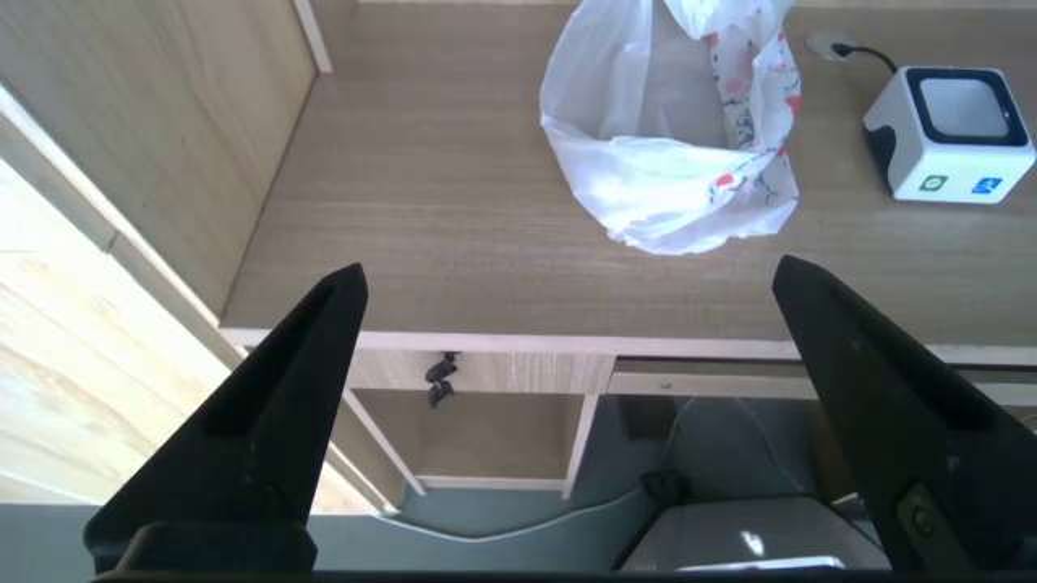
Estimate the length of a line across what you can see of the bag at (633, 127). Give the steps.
Actual span ≈ 21.5 cm
Edges: (543, 127), (791, 127)
Span in pixels = 791 - 543 = 248 px
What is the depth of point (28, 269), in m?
0.323
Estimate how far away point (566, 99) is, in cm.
52.3
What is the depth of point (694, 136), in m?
0.533
